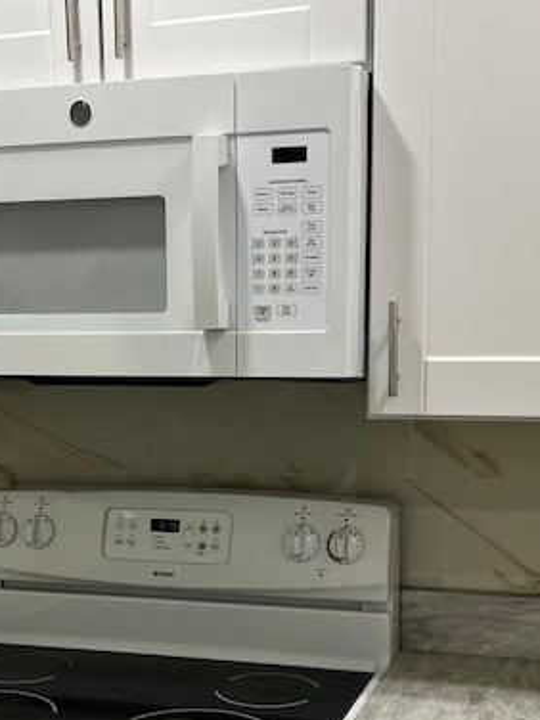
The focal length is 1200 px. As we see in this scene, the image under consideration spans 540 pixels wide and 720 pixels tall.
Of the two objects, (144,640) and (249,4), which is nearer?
(249,4)

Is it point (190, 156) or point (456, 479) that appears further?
point (456, 479)

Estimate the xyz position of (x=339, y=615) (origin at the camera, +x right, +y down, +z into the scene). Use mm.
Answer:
(111, 403, 1867)

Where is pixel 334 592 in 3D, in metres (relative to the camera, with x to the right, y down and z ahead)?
(0.10, 0.37, 1.86)

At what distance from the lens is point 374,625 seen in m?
1.85

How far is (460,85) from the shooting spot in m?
1.60

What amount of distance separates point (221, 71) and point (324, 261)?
29 cm

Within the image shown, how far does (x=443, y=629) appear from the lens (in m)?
1.92

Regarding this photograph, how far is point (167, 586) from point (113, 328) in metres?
0.51

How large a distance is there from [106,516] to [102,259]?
0.50 m

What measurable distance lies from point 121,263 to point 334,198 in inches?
12.2

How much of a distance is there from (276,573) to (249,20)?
813 mm

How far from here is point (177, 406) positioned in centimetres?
205

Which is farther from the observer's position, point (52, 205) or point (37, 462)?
point (37, 462)

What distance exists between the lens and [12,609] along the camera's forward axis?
2.04 m

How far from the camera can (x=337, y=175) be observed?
1.58 meters

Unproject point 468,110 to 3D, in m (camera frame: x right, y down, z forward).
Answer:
(0.25, -0.31, 1.60)

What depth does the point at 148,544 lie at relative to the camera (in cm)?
196

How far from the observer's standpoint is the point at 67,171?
5.50 feet

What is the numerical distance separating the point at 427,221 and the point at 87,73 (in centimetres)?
51

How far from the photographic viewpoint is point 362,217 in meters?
1.61
